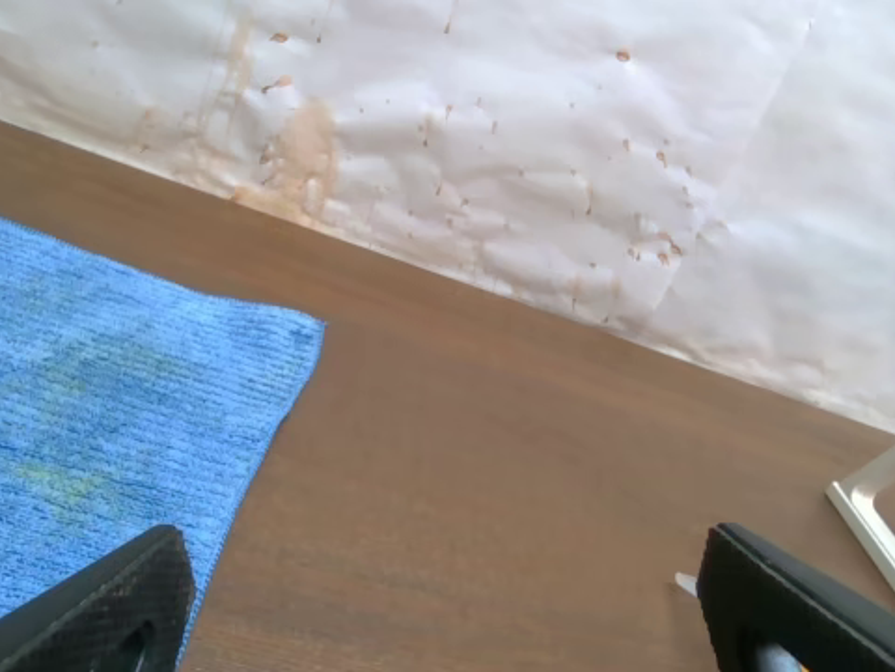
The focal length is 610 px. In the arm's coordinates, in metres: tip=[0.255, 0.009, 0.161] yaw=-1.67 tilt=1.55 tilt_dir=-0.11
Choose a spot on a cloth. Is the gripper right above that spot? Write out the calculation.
Cloth: pixel (73, 391)
Spot straight below the gripper: below the image
Offset right in the image: about -0.155 m
Offset up in the image: about 0.190 m
Image right, in the arm's axes = (cos(yaw), sin(yaw)) = (cos(-1.67), sin(-1.67)) = (-0.099, -0.995)
Image up, in the arm's axes = (-sin(yaw), cos(yaw)) = (0.995, -0.099)
Move = offset right * image right + offset up * image up = -0.155 * (-0.099, -0.995) + 0.190 * (0.995, -0.099) = (0.204, 0.135) m
New position = tip + move = (0.255, 0.009) + (0.204, 0.135) = (0.459, 0.144) m
Distance to move = sqrt(0.204^2 + 0.135^2) = 0.245 m
Lined up (within 0.02 m)? 0.245 >= 0.02, so no
